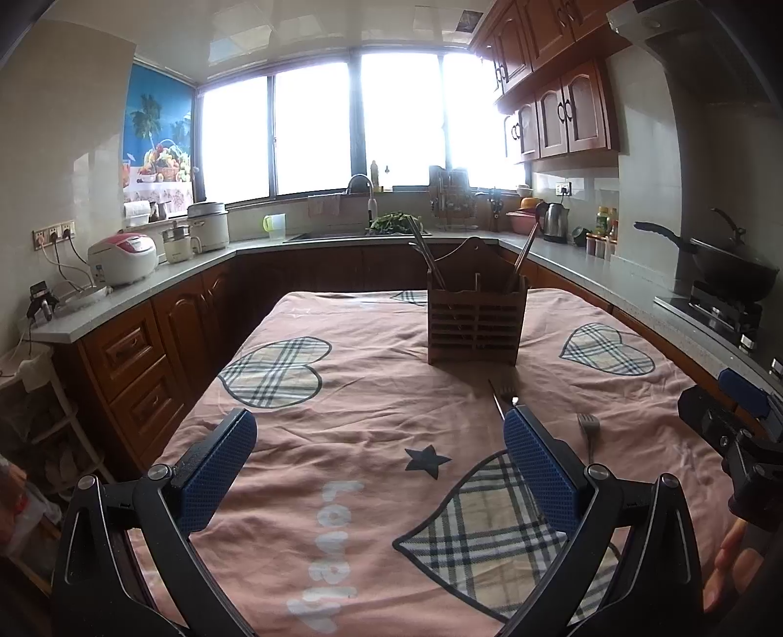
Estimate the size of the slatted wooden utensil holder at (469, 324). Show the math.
Physical size ≈ 18.8 cm
Edge pixels: (476, 360), (478, 238)
Size in the image = sqrt((478 - 476)^2 + (360 - 238)^2) = 122 px
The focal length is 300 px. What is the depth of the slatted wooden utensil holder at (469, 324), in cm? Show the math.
Depth = focal length * physical size / size in the image = 300 * 18.8 / 122 = 46.2 cm
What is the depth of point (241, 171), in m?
2.037
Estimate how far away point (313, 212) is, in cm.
195.0
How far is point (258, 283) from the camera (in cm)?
158.9
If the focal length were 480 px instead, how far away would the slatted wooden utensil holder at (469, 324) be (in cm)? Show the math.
Depth = focal length * physical size / size in the image = 480 * 18.8 / 122 = 74.0 cm
